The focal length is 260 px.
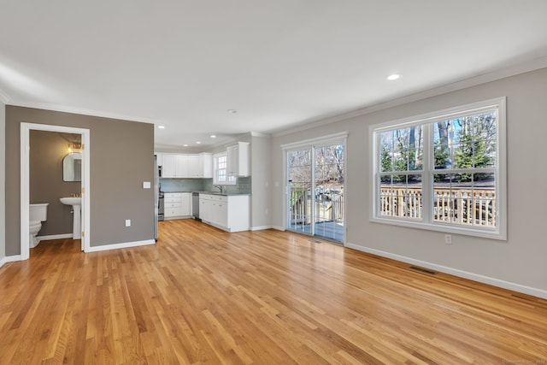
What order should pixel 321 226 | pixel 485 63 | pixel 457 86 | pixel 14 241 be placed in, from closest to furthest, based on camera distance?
pixel 485 63, pixel 457 86, pixel 14 241, pixel 321 226

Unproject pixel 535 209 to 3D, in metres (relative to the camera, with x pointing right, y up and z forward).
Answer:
(2.74, -0.29, 2.71)

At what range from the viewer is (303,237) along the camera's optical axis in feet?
18.2

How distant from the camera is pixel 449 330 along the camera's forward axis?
208cm

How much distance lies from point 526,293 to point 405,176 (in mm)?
1863

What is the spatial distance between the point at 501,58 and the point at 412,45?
3.46 ft

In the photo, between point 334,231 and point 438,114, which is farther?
point 334,231

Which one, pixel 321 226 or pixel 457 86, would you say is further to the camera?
pixel 321 226

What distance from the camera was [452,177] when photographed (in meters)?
3.41

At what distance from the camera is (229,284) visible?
3.04 metres

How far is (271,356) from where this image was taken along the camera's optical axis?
1.77m

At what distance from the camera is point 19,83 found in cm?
319

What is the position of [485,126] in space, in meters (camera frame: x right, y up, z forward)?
(2.56, 0.68, 3.13)

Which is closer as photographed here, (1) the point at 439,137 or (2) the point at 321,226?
(1) the point at 439,137

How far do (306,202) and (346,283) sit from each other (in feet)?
9.53

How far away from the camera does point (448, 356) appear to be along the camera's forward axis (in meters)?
1.76

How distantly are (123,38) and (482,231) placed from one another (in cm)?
425

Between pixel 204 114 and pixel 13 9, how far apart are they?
3.00 meters

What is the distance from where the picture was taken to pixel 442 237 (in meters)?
3.42

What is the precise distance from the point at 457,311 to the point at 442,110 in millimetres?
2424

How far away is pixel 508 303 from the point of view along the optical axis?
2535 mm

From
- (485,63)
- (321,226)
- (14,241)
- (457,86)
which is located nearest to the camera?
(485,63)

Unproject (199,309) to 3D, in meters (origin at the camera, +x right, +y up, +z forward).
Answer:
(-0.69, -1.19, 2.43)
